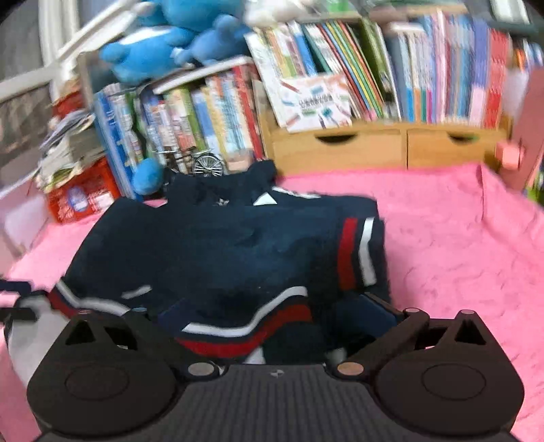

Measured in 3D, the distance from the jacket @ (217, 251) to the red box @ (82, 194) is 53.5cm.
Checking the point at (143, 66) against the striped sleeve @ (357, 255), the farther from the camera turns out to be the point at (143, 66).
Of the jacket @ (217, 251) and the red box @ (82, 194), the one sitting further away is the red box.
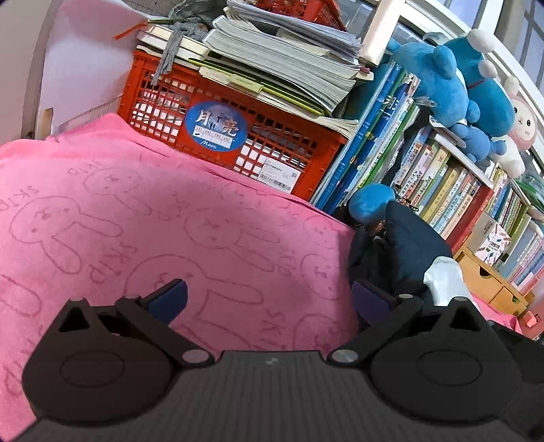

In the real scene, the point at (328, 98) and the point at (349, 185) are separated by 17.0cm, point to point.
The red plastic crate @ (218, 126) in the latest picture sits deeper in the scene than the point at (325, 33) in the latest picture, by 10.1cm.
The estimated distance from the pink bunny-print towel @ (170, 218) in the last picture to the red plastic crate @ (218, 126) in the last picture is 19.3cm.
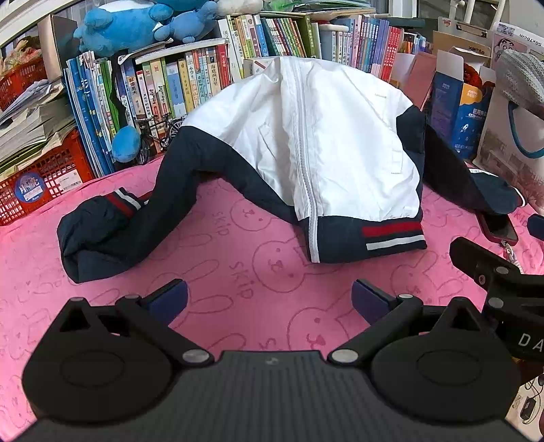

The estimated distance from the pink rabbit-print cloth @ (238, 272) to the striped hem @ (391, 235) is 18.9cm.
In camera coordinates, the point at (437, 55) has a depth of 41.6cm.
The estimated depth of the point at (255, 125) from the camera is 37.9cm.
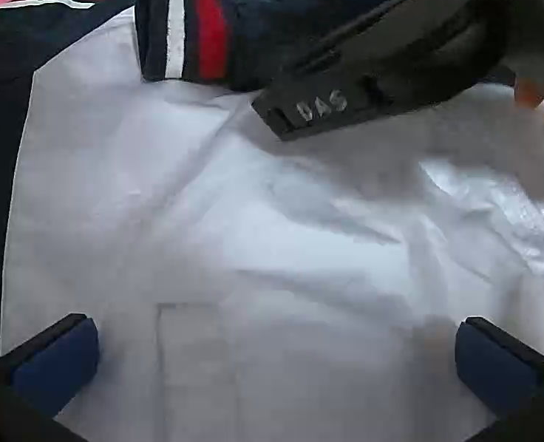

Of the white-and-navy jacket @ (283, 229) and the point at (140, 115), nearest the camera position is the white-and-navy jacket @ (283, 229).
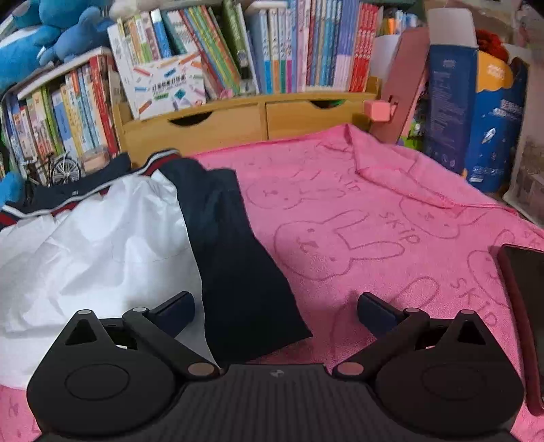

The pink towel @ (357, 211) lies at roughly 24.1cm from the camera.
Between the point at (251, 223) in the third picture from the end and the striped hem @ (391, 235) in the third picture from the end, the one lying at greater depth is the point at (251, 223) in the third picture from the end.
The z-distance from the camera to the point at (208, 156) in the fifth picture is 37.6cm.
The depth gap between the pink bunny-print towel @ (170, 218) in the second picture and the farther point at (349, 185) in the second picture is 17.2cm.
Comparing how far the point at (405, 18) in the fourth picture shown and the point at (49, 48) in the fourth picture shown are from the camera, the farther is the point at (49, 48) in the fourth picture shown.
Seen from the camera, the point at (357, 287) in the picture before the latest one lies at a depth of 15.7cm.
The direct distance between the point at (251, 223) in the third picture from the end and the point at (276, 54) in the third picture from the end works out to 45.9cm.
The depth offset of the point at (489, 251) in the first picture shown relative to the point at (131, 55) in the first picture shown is -13.7cm.
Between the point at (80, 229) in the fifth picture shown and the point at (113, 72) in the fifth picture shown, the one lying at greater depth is the point at (113, 72) in the fifth picture shown.
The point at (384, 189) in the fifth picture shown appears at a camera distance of 27.3cm.
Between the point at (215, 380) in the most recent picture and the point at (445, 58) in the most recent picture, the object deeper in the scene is the point at (445, 58) in the most recent picture.
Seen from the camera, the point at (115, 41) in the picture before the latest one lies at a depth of 28.8cm.
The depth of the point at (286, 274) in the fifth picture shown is 18.1cm.
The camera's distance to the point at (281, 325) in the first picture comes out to 18.3cm.
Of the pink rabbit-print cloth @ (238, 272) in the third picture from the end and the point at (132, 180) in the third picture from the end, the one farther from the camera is the point at (132, 180) in the third picture from the end.
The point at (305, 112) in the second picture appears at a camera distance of 27.1cm.
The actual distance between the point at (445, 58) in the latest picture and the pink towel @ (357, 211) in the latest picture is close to 26.2cm.
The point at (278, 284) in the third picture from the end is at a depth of 26.4cm.
